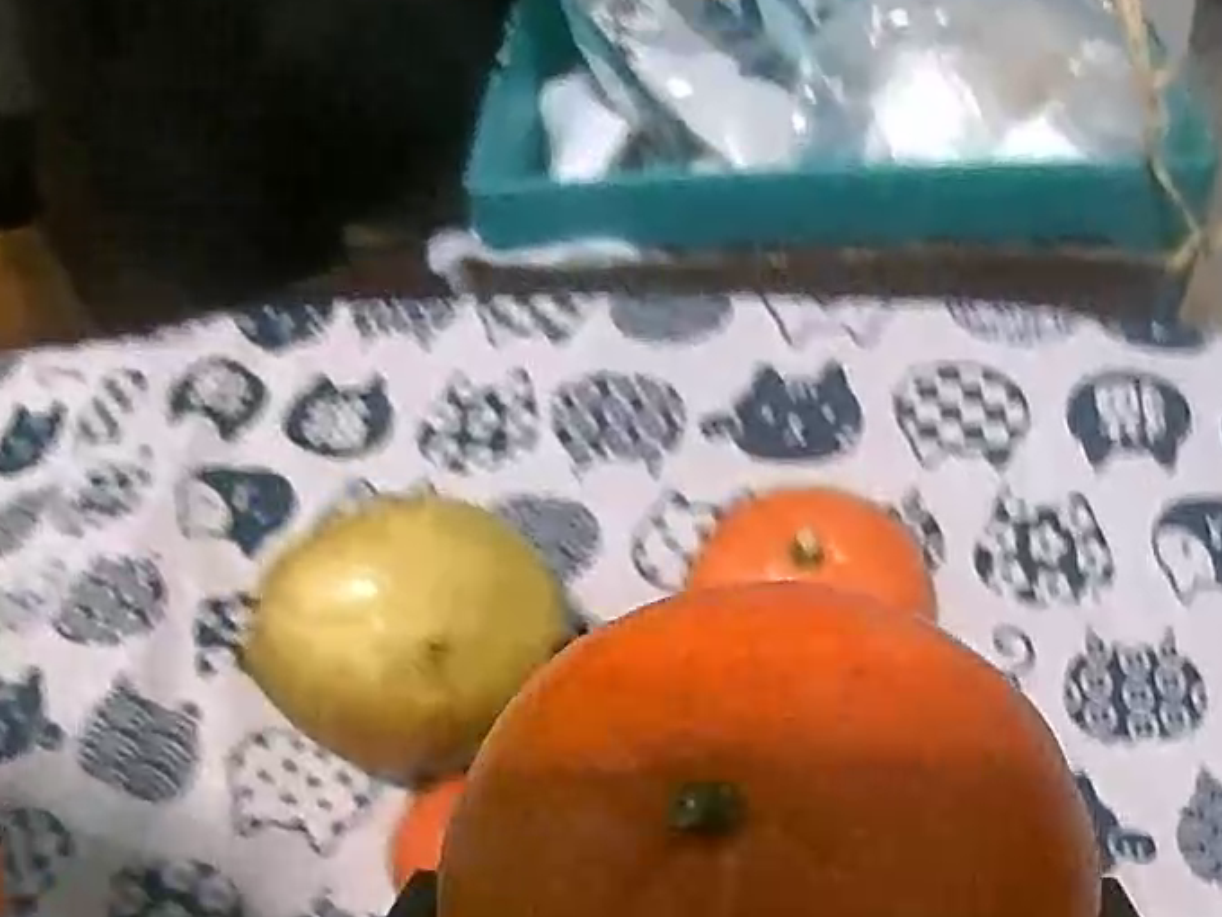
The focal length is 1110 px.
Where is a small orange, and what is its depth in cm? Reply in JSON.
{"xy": [832, 538], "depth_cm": 26.4}
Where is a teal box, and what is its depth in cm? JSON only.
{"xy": [983, 205], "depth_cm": 46.3}
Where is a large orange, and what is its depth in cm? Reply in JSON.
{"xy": [764, 871], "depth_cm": 8.4}
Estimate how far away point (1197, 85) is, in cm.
120.3
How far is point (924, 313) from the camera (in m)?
0.347
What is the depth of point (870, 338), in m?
0.344
